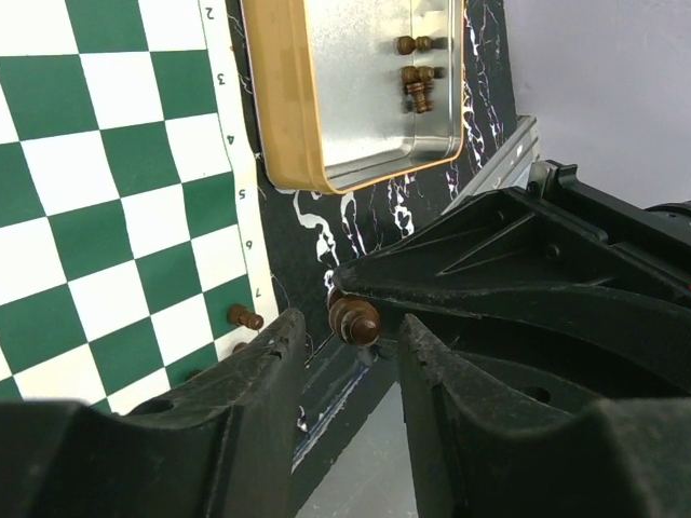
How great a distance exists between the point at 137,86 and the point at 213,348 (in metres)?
0.171

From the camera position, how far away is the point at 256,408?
8.0cm

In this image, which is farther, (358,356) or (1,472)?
(358,356)

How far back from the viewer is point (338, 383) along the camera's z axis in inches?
17.41

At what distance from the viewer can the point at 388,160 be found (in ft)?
1.351

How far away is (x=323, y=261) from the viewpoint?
39.3 centimetres

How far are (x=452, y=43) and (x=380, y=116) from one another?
8.7 centimetres

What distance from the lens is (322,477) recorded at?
0.443 m

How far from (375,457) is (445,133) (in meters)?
0.349

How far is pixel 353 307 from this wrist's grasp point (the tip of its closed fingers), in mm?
8

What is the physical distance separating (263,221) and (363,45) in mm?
167

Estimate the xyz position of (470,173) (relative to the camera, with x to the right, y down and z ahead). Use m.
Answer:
(0.149, -0.102, 0.555)

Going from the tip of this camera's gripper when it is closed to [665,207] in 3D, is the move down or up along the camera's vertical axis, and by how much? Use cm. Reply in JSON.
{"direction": "up", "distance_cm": 4.0}

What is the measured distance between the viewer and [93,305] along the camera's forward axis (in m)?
0.260

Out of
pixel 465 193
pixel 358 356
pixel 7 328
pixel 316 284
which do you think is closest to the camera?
pixel 7 328

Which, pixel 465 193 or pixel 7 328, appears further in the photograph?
pixel 465 193

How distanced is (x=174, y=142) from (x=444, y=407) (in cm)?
25.2

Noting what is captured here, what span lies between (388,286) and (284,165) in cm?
17.6

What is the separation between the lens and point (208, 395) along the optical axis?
7.9 cm

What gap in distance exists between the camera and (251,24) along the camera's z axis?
0.295 meters

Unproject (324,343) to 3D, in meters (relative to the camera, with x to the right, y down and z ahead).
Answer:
(-0.018, 0.076, 0.418)

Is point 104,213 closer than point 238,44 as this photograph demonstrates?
Yes

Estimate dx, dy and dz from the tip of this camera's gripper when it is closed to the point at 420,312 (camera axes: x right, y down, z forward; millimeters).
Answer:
(26, 0, 20)

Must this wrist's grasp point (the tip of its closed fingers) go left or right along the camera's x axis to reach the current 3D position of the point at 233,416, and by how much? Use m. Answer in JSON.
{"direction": "left", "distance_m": 0.017}

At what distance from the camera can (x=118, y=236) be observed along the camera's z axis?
263 mm

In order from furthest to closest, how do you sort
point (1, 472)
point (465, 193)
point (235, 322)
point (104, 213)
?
point (465, 193) > point (235, 322) > point (104, 213) > point (1, 472)

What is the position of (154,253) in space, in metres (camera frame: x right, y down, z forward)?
(-0.114, -0.003, 0.281)
